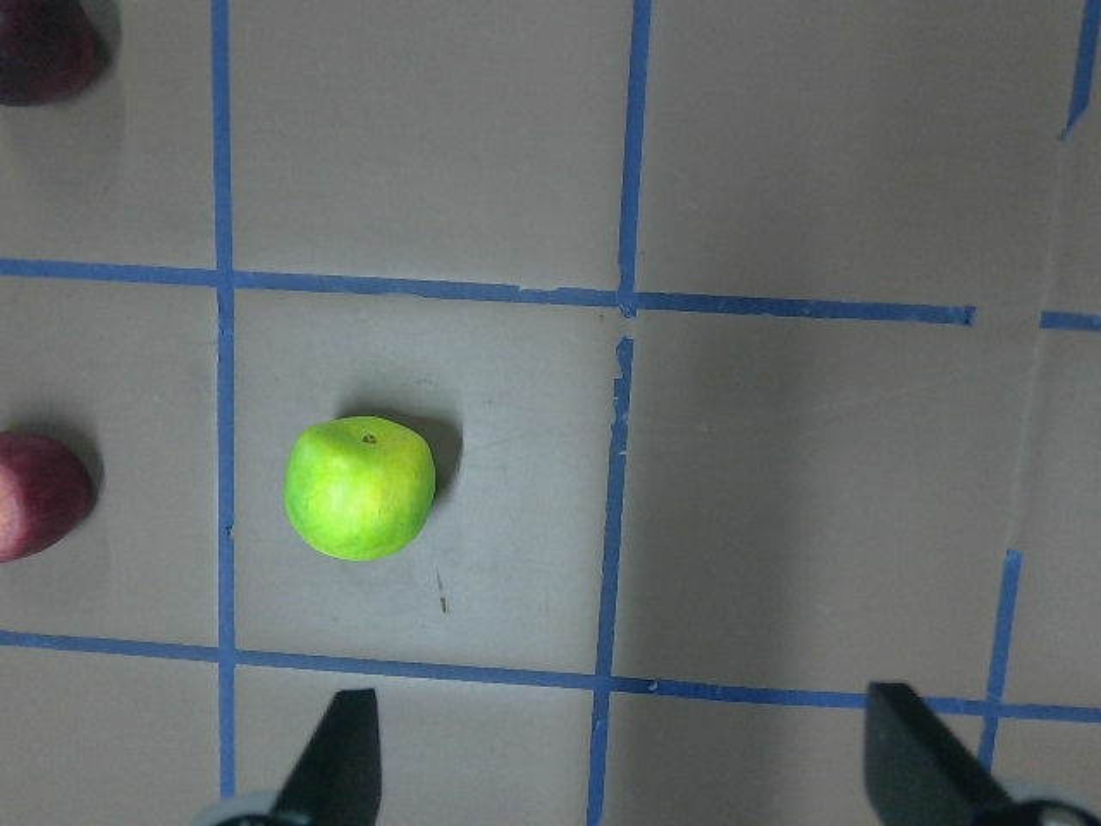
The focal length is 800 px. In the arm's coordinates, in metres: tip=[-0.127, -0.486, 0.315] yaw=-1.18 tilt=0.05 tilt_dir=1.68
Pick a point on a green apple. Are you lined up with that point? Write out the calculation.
Green apple: pixel (362, 472)
Where the gripper would land: (604, 458)
Gap right in the picture ≈ -0.125 m
Gap up in the picture ≈ 0.005 m
Picture right, in the arm's axes = (cos(yaw), sin(yaw)) = (cos(-1.18), sin(-1.18)) = (0.381, -0.925)
Picture up, in the arm's axes = (-sin(yaw), cos(yaw)) = (0.925, 0.381)
Move = gap right × picture right + gap up × picture up = -0.125 × (0.381, -0.925) + 0.005 × (0.925, 0.381) = (-0.043, 0.118) m
New position = tip + move = (-0.127, -0.486) + (-0.043, 0.118) = (-0.170, -0.368) m
Distance to move = √((-0.043)² + 0.118²) = 0.126 m
Lined up (within 0.02 m)? 0.126 ≥ 0.02, so no
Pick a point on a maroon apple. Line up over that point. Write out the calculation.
Maroon apple: pixel (47, 494)
Where the gripper would land: (604, 458)
Gap right in the picture ≈ -0.318 m
Gap up in the picture ≈ -0.011 m
Picture right, in the arm's axes = (cos(yaw), sin(yaw)) = (cos(-1.18), sin(-1.18)) = (0.381, -0.925)
Picture up, in the arm's axes = (-sin(yaw), cos(yaw)) = (0.925, 0.381)
Move = gap right × picture right + gap up × picture up = -0.318 × (0.381, -0.925) + (-0.011) × (0.925, 0.381) = (-0.131, 0.290) m
New position = tip + move = (-0.127, -0.486) + (-0.131, 0.290) = (-0.258, -0.196) m
Distance to move = √((-0.131)² + 0.290²) = 0.318 m
Lined up before moving (within 0.02 m)? 0.318 ≥ 0.02, so no
